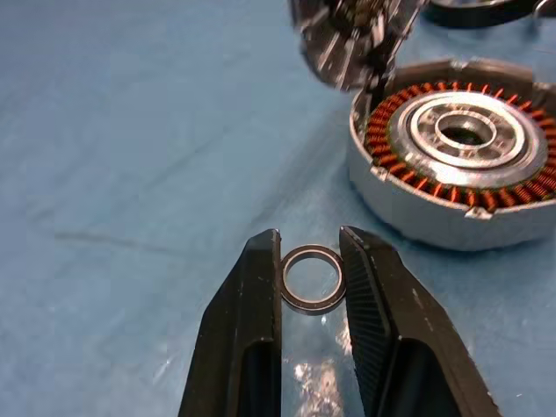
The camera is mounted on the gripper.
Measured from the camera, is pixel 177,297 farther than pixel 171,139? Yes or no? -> No
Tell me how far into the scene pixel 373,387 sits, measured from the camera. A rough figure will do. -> 7 cm
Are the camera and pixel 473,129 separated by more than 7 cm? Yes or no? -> Yes
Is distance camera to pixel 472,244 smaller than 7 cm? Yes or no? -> No
